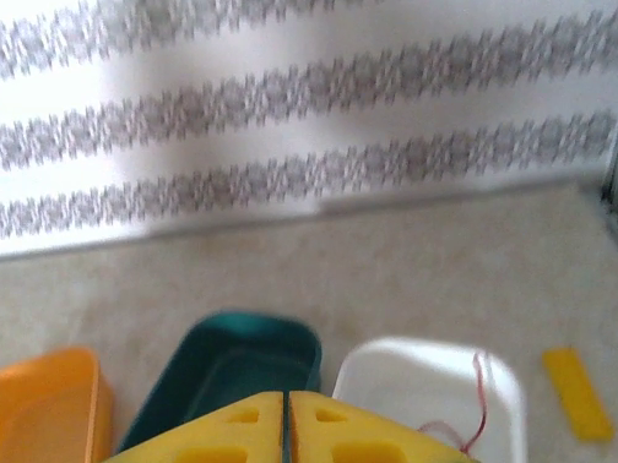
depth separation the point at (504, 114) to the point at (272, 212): 11 centimetres
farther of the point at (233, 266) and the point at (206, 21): The point at (233, 266)
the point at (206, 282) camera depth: 70 centimetres
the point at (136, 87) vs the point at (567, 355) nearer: The point at (567, 355)
